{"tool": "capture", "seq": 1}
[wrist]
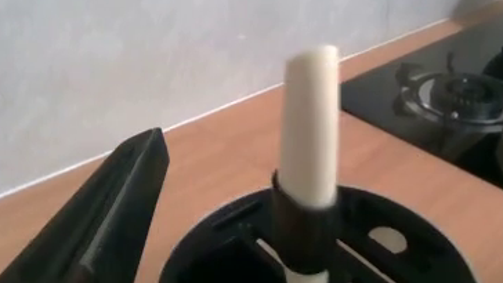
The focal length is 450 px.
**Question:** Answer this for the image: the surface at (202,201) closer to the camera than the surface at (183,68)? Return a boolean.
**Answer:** true

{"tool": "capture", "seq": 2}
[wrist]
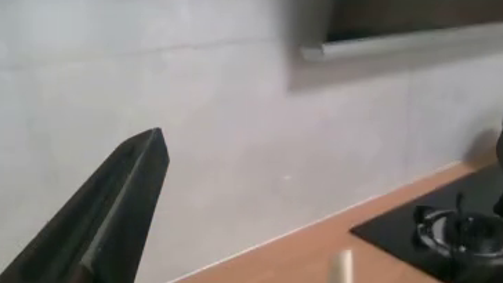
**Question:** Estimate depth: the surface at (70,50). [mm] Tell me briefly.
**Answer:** That's 646 mm.

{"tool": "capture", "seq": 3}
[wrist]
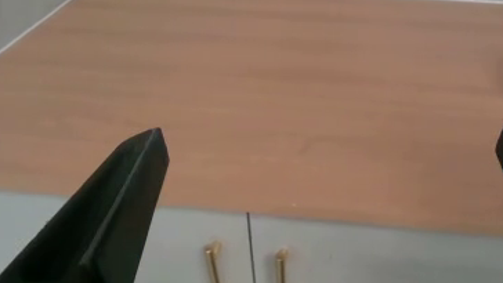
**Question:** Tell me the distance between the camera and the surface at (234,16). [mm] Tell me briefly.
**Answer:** 829 mm from the camera.

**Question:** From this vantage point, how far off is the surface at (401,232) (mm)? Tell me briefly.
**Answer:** That's 457 mm.

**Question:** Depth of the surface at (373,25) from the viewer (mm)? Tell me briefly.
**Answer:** That's 784 mm.

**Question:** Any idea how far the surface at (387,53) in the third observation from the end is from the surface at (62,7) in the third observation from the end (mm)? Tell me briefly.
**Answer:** 549 mm

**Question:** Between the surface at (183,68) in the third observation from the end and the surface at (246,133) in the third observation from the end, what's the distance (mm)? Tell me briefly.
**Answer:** It comes to 131 mm.

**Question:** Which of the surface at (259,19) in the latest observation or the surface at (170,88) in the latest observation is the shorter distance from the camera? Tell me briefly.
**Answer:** The surface at (170,88) in the latest observation, it seems.

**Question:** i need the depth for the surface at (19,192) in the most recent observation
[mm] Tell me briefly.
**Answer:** Approximately 505 mm.

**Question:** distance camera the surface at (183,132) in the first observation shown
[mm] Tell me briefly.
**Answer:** It's 693 mm away.

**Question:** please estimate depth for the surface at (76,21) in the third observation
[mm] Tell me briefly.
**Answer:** 828 mm or so.

